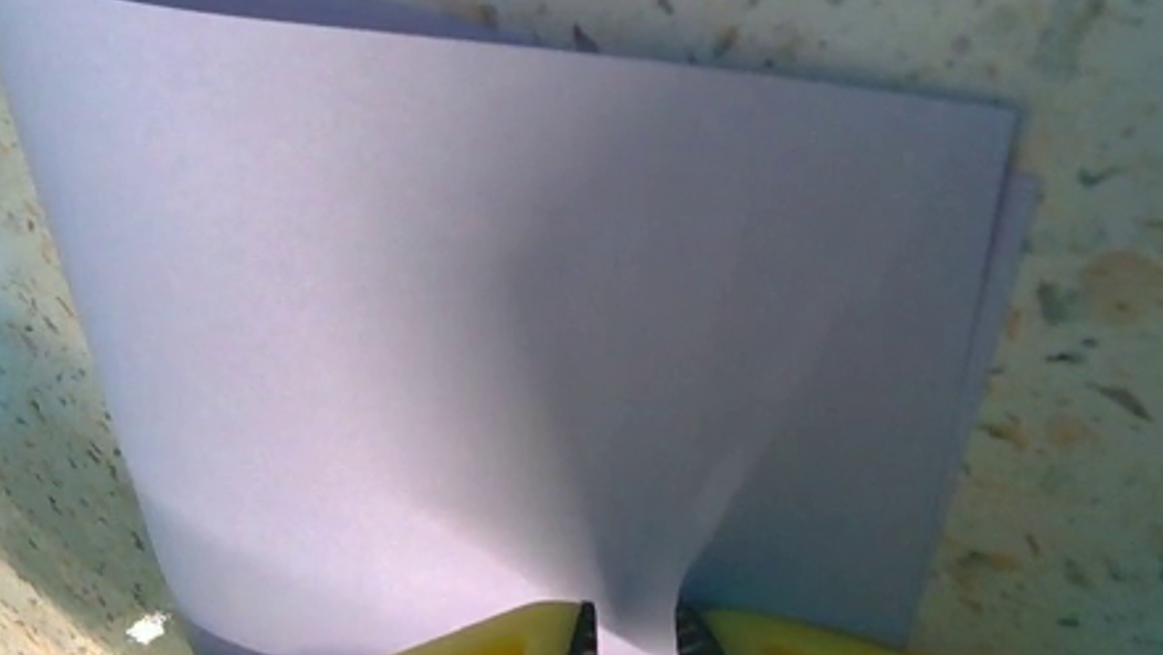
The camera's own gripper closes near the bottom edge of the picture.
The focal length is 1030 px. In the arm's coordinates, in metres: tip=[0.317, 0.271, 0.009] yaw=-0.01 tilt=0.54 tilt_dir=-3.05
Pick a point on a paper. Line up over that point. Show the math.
Paper: pixel (474, 330)
Where the gripper would land: (653, 643)
Gap right in the image ≈ -0.015 m
Gap up in the image ≈ 0.030 m
Image right, in the arm's axes = (cos(yaw), sin(yaw)) = (cos(-0.01), sin(-0.01)) = (1.000, -0.010)
Image up, in the arm's axes = (-sin(yaw), cos(yaw)) = (0.010, 1.000)
Move = gap right × image right + gap up × image up = -0.015 × (1.000, -0.010) + 0.030 × (0.010, 1.000) = (-0.015, 0.030) m
Target = tip + move = (0.317, 0.271) + (-0.015, 0.030) = (0.302, 0.301) m
Distance to move = √((-0.015)² + 0.030²) = 0.034 m
Lined up before moving (within 0.02 m)? 0.034 ≥ 0.02, so no
